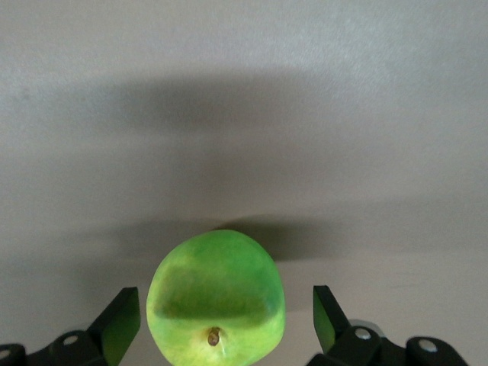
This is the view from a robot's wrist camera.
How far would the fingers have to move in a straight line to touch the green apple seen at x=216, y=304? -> roughly 0.6 in
